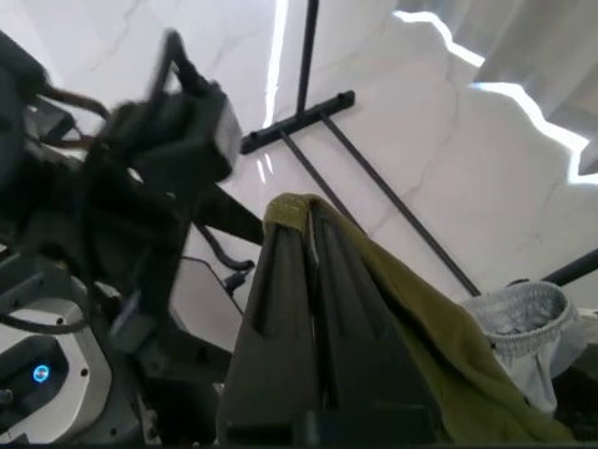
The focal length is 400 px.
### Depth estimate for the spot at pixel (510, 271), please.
106.4 cm.

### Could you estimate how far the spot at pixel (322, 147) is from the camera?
119.5 cm.

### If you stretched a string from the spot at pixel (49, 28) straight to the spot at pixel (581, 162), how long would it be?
176.8 cm.

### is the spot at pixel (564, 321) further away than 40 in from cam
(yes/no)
No.

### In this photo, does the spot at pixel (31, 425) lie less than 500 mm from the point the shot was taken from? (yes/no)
Yes.

